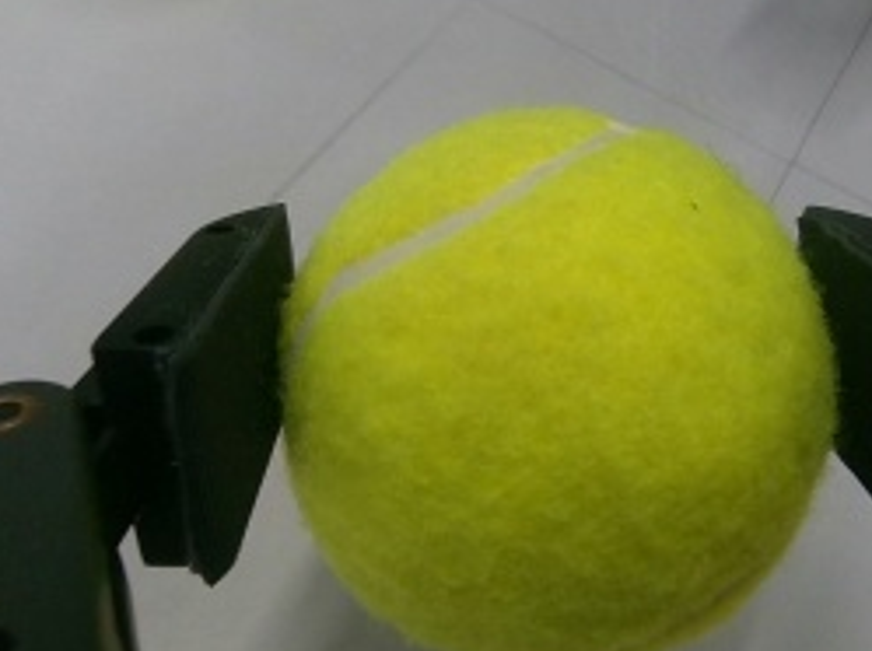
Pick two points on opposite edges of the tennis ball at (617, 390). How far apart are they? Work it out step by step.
Actual span ~ 6.3 cm
Edges: (285, 390), (831, 390)
Span in pixels = 831 - 285 = 546 px
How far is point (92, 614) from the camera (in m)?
0.051
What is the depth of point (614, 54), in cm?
19.7
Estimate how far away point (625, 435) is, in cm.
7.3
